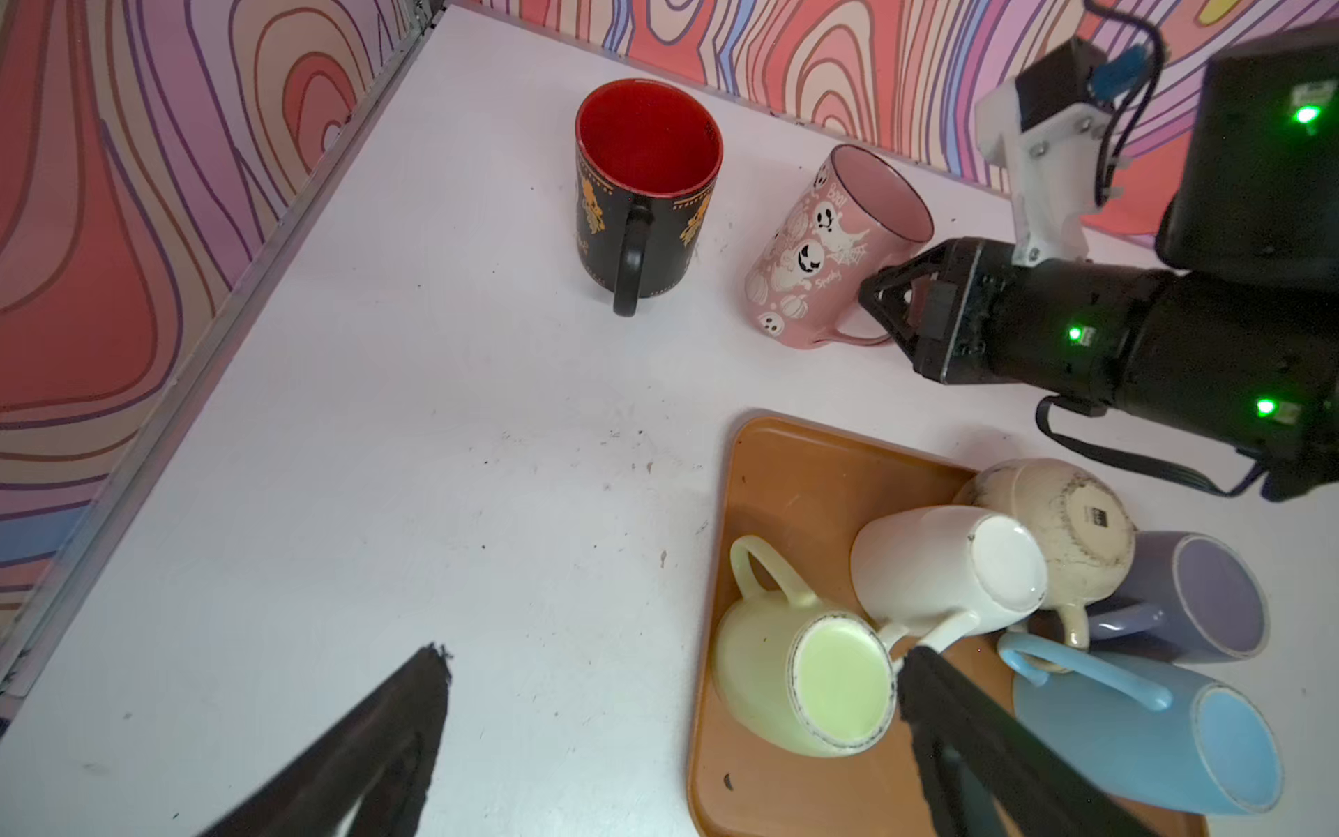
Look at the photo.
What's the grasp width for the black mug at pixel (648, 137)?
About 9.3 centimetres, judging by the image.

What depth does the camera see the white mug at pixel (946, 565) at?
It's 28.0 centimetres away.

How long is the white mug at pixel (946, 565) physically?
About 11.5 centimetres.

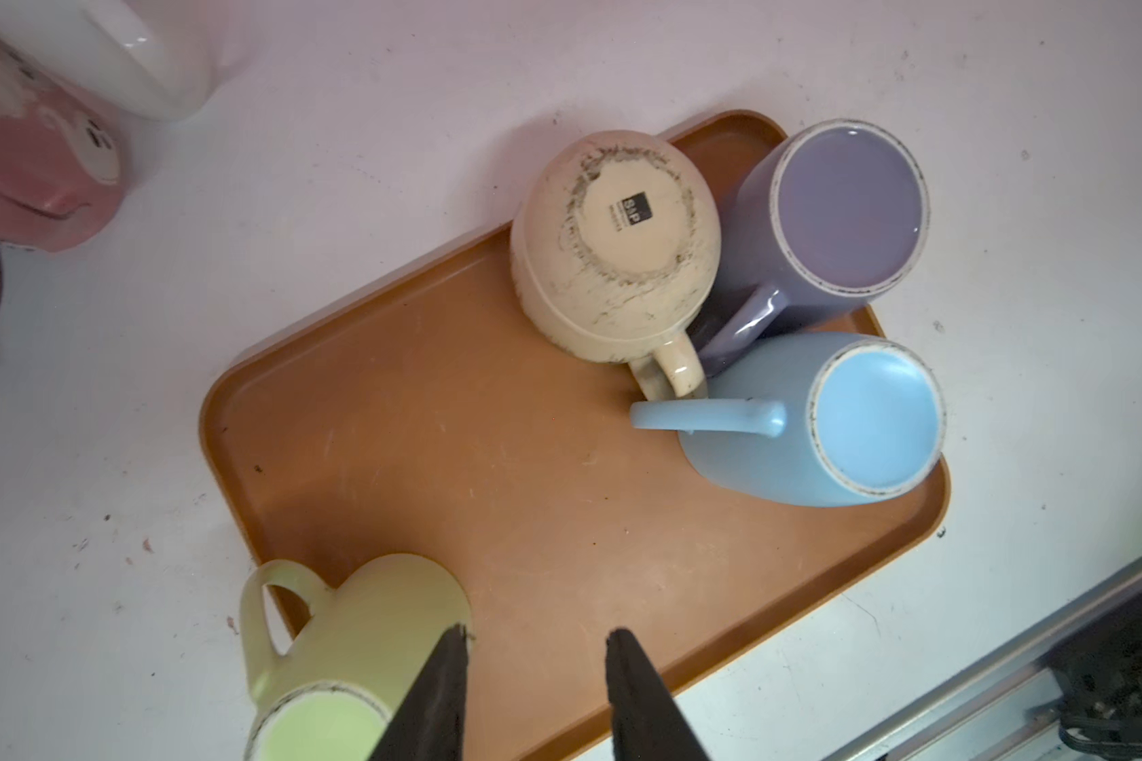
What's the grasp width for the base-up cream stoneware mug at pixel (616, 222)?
About 9.1 centimetres, judging by the image.

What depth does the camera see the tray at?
It's 26.5 centimetres away.

